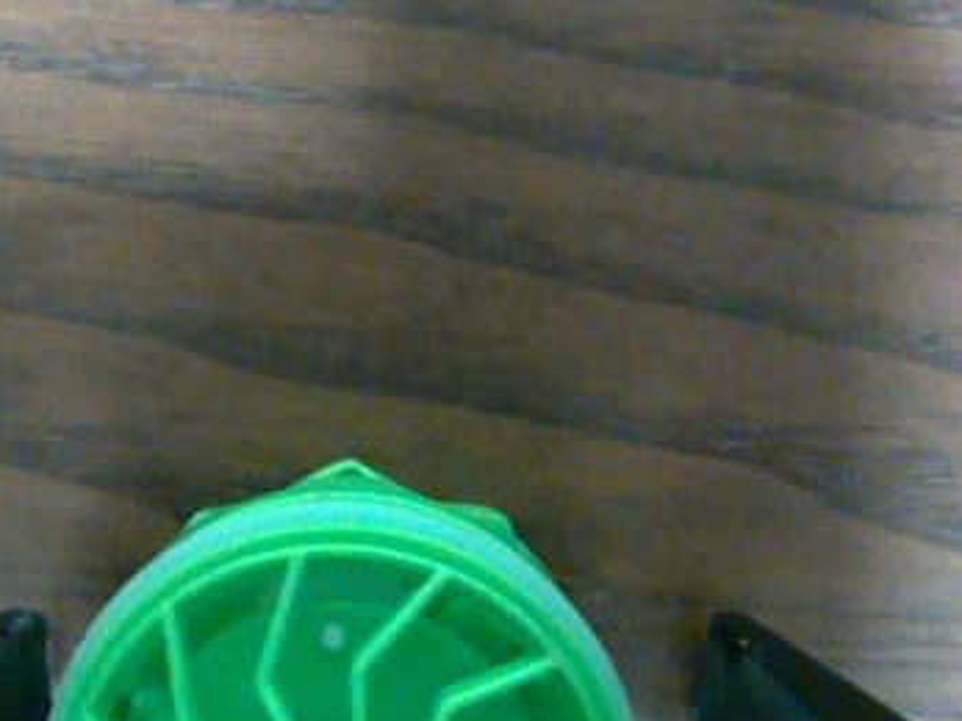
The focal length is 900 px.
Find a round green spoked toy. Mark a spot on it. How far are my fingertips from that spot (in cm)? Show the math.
Where the fingertips would meet: at (350, 662), depth ≈ 9.5 cm
Round green spoked toy: at (342, 683), depth ≈ 7.6 cm
Forward = object depth - fingertip depth = 7.6 - 9.5 = -1.9 cm
Right of the fingertips ≈ 0.0 cm
Down from the fingertips ≈ -0.5 cm
Total distance = √(forward² + right² + down²) = √((-1.9)² + 0.0² + (-0.5)²) = 2.0 cm
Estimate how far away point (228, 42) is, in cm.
9.6
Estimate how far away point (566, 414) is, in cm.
9.6
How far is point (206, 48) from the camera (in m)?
0.096
